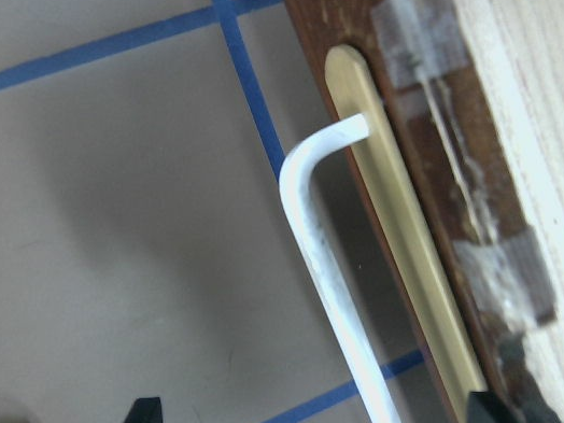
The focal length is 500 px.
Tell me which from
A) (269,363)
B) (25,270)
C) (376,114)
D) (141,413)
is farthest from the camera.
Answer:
(269,363)

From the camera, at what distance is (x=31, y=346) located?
27.7 cm

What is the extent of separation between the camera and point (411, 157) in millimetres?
153

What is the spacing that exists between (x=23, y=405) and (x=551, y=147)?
0.29 m

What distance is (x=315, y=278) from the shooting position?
16.8cm

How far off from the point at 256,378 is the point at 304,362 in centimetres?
3.1

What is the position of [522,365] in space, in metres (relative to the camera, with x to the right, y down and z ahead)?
(0.073, 0.047, 0.152)

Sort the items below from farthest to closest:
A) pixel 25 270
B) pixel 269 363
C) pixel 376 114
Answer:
pixel 269 363 → pixel 25 270 → pixel 376 114

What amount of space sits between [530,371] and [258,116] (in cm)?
20.7

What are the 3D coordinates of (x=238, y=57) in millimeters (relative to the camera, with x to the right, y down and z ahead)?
(-26, -93, 302)

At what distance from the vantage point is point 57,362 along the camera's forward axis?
280mm

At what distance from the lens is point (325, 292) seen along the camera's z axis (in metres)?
0.17

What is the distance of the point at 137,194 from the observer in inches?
11.37

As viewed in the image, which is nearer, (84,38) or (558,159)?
(558,159)

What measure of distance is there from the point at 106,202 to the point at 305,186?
166 mm

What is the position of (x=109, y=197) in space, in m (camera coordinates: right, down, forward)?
(-0.100, -0.008, 0.286)

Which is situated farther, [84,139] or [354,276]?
[354,276]

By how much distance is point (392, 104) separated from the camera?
152 millimetres

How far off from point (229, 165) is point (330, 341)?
0.13 meters

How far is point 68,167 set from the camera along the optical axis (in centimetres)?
28.1

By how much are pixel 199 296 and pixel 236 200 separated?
6.2 centimetres

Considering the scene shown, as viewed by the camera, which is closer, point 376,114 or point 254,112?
point 376,114

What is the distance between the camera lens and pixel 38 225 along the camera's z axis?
0.910 feet
